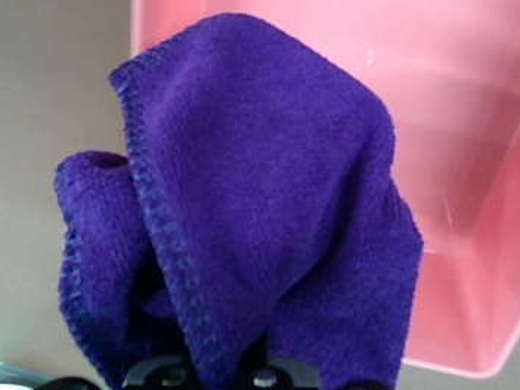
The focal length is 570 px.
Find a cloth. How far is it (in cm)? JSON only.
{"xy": [251, 217], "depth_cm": 14.1}
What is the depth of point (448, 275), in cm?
42.8
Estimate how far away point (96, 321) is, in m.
0.125
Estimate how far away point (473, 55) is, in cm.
36.0
